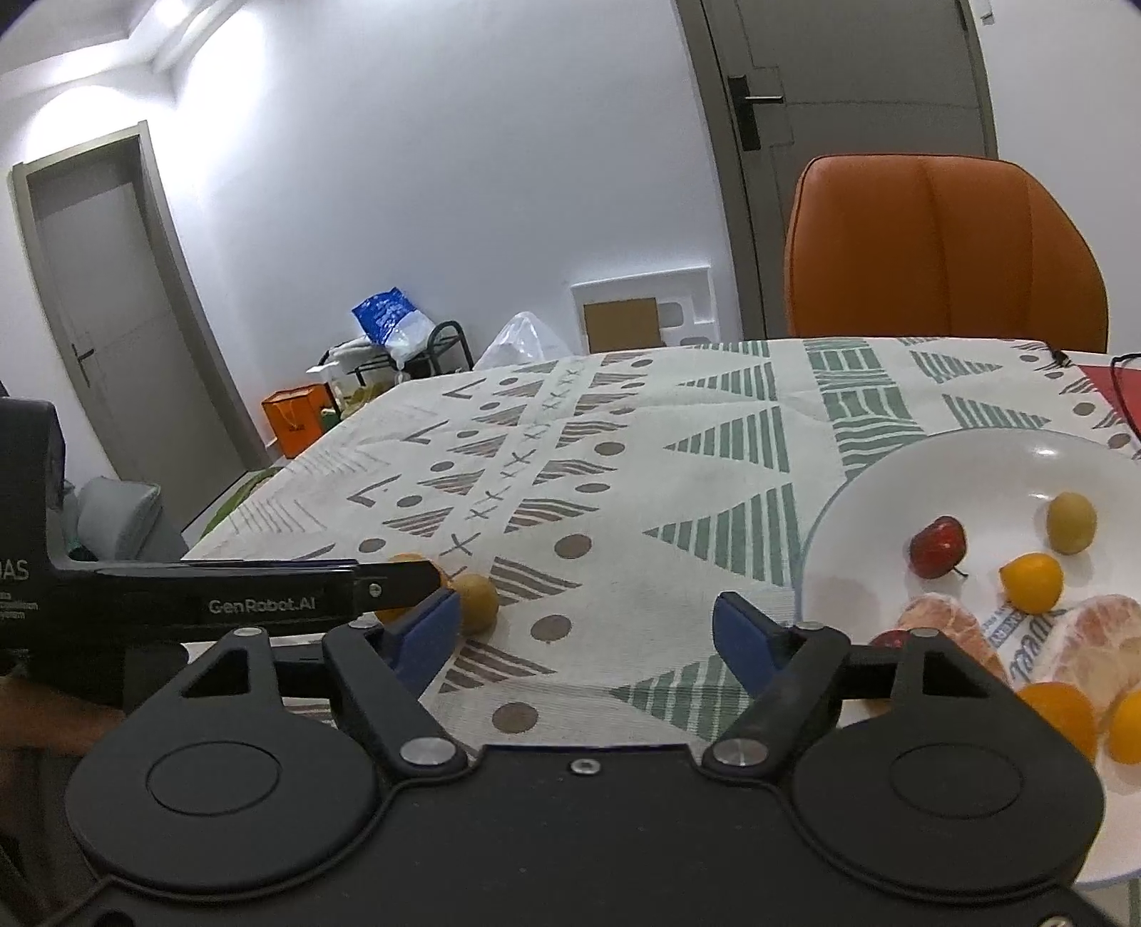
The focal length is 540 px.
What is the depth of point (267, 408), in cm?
236.0
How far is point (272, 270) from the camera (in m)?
2.047
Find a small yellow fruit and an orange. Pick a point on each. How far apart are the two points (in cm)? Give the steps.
Small yellow fruit: at (477, 590), depth ≈ 23.1 cm
Orange: at (1032, 577), depth ≈ 14.8 cm
Difference across the image ≈ 22.0 cm
Depth difference = 23.1 - 14.8 = 8.3 cm
Distance = sqrt(difference across the image^2 + depth difference^2) = sqrt(22.0^2 + 8.3^2) = 23.5 cm
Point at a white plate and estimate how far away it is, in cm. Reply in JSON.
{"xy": [992, 478], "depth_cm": 19.5}
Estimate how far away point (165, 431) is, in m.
2.030
